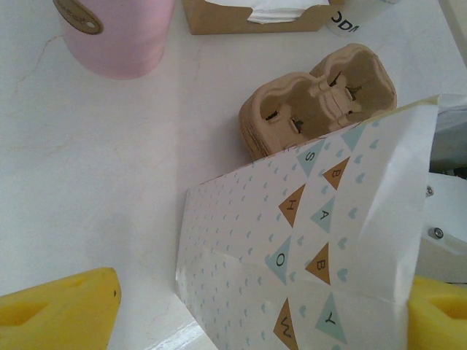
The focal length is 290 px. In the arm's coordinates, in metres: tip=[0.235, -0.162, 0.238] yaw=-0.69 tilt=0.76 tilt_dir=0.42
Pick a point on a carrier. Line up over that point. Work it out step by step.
Carrier: pixel (317, 94)
Where the gripper would land: (155, 251)
Error right in the image ≈ 0.161 m
Error up in the image ≈ 0.171 m
Image right, in the arm's axes = (cos(yaw), sin(yaw)) = (cos(-0.69), sin(-0.69)) = (0.771, -0.637)
Image up, in the arm's axes = (-sin(yaw), cos(yaw)) = (0.637, 0.771)
Move = error right × image right + error up × image up = 0.161 × (0.771, -0.637) + 0.171 × (0.637, 0.771) = (0.233, 0.029) m
Goal = tip + move = (0.235, -0.162) + (0.233, 0.029) = (0.468, -0.133) m
Length of the move = √(0.233² + 0.029²) = 0.235 m
Lined up to begin with (within 0.02 m)? 0.235 ≥ 0.02, so no
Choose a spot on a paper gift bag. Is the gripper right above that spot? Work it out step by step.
Paper gift bag: pixel (307, 248)
Where the gripper would land: (155, 251)
Error right in the image ≈ 0.024 m
Error up in the image ≈ 0.011 m
Image right, in the arm's axes = (cos(yaw), sin(yaw)) = (cos(-0.69), sin(-0.69)) = (0.771, -0.637)
Image up, in the arm's axes = (-sin(yaw), cos(yaw)) = (0.637, 0.771)
Move = error right × image right + error up × image up = 0.024 × (0.771, -0.637) + 0.011 × (0.637, 0.771) = (0.026, -0.007) m
Goal = tip + move = (0.235, -0.162) + (0.026, -0.007) = (0.261, -0.169) m
Length of the move = √(0.026² + (-0.007)²) = 0.027 m
Lined up (within 0.02 m)? 0.027 ≥ 0.02, so no
